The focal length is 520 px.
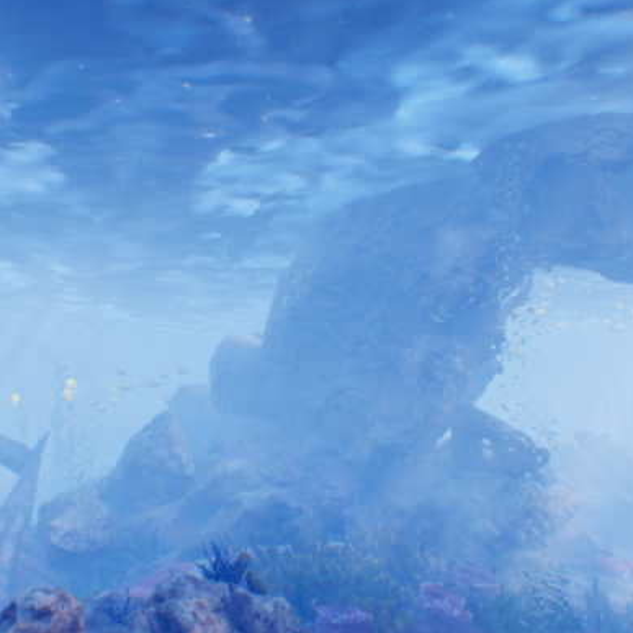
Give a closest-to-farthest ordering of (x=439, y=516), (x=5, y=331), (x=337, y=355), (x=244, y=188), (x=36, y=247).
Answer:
1. (x=439, y=516)
2. (x=244, y=188)
3. (x=337, y=355)
4. (x=36, y=247)
5. (x=5, y=331)

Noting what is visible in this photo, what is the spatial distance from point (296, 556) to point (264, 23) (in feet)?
34.6

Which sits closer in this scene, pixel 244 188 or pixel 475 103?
pixel 475 103

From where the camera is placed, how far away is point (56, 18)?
32.0ft

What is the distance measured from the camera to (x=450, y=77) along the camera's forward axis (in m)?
12.4

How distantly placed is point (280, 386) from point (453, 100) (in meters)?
12.5

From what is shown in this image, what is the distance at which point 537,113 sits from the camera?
14.1 metres

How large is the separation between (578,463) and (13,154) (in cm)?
2977

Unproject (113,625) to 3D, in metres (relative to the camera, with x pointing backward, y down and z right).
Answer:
(-7.33, 4.67, -3.07)

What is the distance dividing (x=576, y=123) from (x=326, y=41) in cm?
717

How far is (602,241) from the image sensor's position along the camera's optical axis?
1616cm

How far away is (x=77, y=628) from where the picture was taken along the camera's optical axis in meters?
5.63

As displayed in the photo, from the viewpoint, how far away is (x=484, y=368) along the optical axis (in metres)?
21.2

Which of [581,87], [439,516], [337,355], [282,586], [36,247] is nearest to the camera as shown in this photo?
[282,586]

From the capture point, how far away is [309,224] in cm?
2209

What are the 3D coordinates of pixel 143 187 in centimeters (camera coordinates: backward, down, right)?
(-1764, -438, -599)

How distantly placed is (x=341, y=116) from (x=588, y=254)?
325 inches

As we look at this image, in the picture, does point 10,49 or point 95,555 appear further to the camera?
point 95,555

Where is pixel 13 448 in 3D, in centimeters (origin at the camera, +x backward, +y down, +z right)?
(-1800, 492, -1123)

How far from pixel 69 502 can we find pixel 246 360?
9.68 m

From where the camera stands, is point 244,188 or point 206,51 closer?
point 206,51

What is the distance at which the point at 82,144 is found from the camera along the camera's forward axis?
47.7 feet

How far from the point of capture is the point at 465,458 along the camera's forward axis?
18.2 metres
